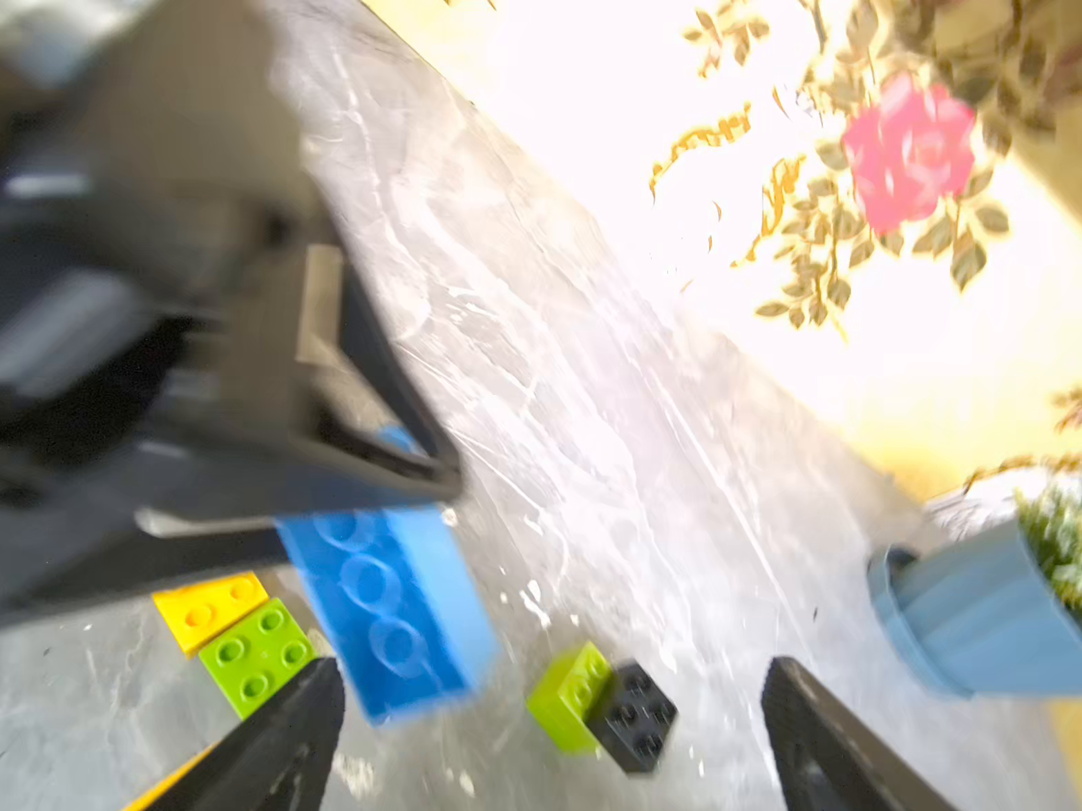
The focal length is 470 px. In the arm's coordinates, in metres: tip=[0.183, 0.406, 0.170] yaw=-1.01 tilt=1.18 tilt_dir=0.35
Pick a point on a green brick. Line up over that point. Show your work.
Green brick: pixel (260, 651)
Going straight down, the gripper lands at: (385, 747)
Error right in the picture ~ -0.060 m
Error up in the picture ~ 0.026 m
Picture right, in the arm's axes = (cos(yaw), sin(yaw)) = (cos(-1.01), sin(-1.01)) = (0.532, -0.847)
Picture up, in the arm's axes = (-sin(yaw), cos(yaw)) = (0.847, 0.532)
Move = error right * picture right + error up * picture up = -0.060 * (0.532, -0.847) + 0.026 * (0.847, 0.532) = (-0.010, 0.065) m
New position = tip + move = (0.183, 0.406) + (-0.010, 0.065) = (0.173, 0.471) m
Length of the move = sqrt((-0.010)**2 + 0.065**2) = 0.066 m
Lined up already (within 0.02 m)? 0.066 >= 0.02, so no
